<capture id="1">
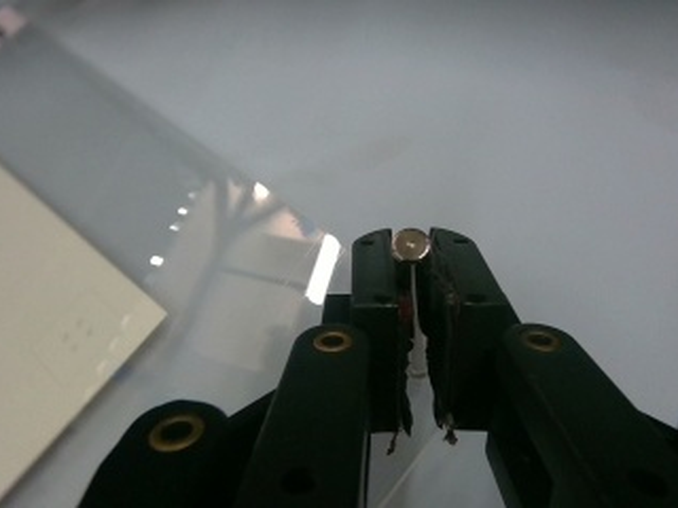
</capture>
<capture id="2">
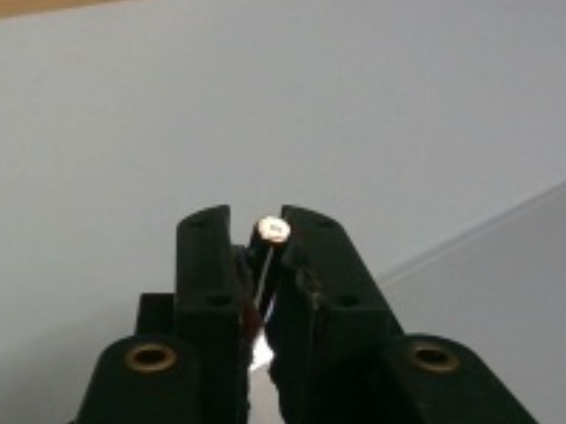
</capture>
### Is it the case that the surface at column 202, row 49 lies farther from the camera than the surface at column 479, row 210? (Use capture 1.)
Yes.

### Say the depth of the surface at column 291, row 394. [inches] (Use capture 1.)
2.4 inches.

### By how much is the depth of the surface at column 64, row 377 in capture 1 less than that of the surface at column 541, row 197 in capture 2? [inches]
3.1 inches.

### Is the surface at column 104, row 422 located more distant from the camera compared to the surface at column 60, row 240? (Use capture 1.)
No.

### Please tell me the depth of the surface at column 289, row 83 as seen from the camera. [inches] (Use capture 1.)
8.4 inches.

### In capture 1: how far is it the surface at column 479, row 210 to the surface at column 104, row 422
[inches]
5.7 inches.

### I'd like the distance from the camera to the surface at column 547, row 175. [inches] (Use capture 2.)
10.0 inches.

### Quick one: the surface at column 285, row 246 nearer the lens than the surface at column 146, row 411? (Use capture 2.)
No.

